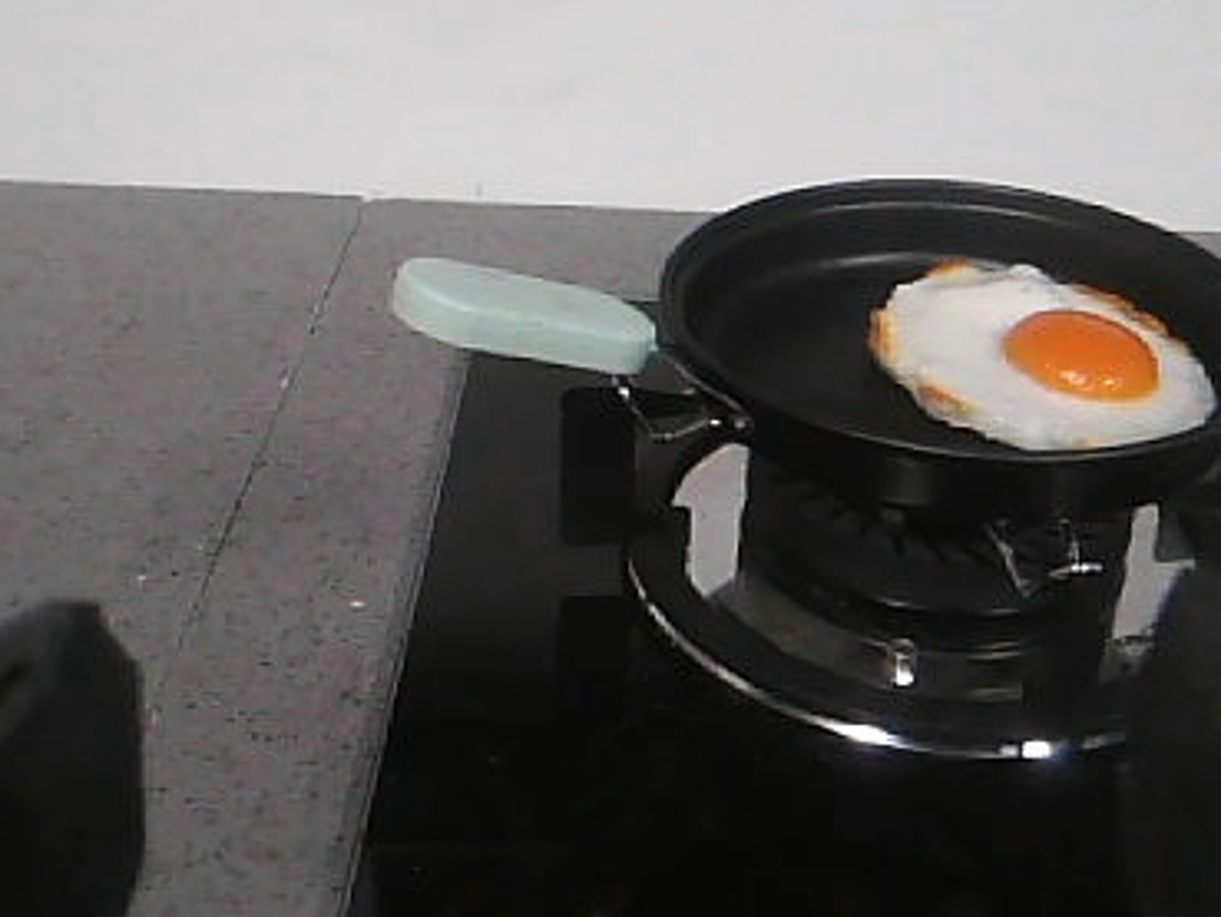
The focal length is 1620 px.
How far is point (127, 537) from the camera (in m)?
0.48
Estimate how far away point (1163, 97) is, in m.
0.70
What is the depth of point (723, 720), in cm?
41.3
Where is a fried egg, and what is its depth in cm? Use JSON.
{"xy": [1024, 359], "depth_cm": 43.1}
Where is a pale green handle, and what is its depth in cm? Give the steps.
Location: (458, 302)
Opposite edges: (395, 291), (652, 343)
Size in the image = √((652 - 395)² + (343 - 291)²) = 262 px
Physical size ≈ 6.2 cm
Distance = focal length · physical size / size in the image = 1620 · 6.2 / 262 = 38.3 cm
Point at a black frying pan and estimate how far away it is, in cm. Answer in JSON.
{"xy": [775, 286], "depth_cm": 49.2}
